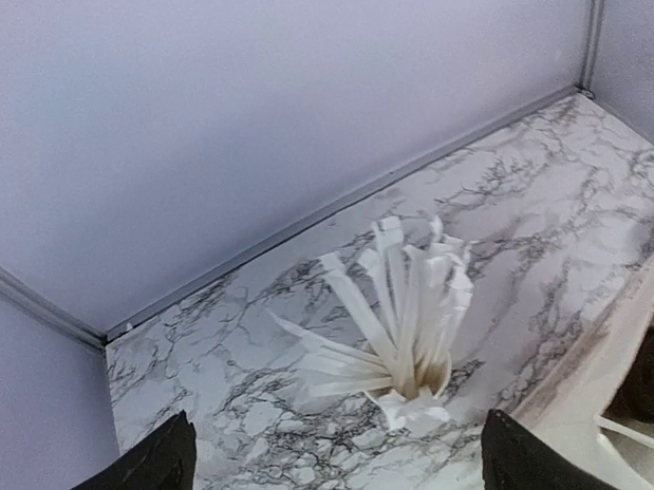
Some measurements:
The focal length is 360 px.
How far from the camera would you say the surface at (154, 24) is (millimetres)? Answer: 312
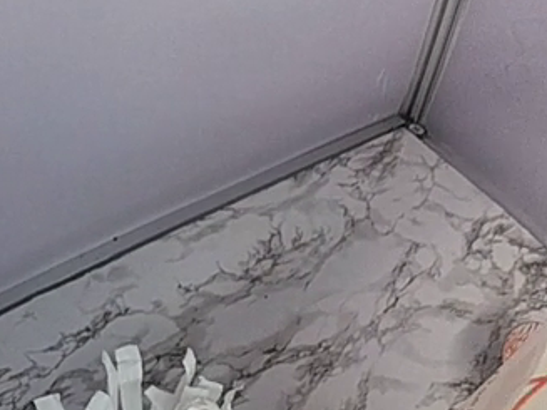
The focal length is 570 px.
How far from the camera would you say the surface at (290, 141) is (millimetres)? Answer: 775
